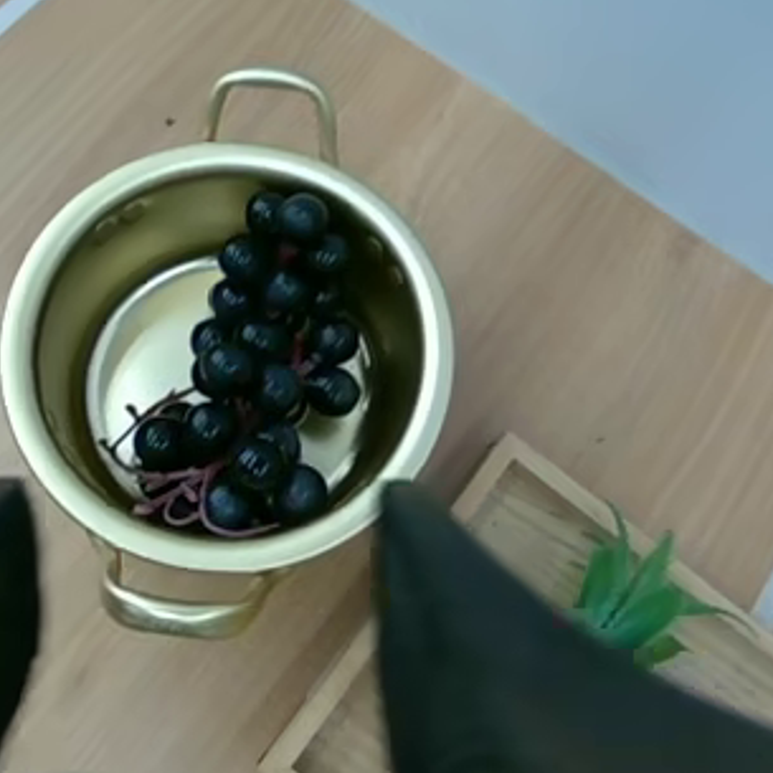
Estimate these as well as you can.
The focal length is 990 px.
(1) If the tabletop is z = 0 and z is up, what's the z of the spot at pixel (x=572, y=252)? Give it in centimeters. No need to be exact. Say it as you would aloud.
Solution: zero centimetres
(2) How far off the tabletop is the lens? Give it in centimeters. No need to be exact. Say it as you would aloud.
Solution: forty-two centimetres
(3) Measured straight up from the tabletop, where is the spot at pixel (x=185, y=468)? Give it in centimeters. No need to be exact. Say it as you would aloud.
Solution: four centimetres
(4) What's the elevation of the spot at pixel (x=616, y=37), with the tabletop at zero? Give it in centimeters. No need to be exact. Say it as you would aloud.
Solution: eight centimetres
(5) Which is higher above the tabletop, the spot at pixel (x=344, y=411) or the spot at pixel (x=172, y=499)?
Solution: the spot at pixel (x=172, y=499)
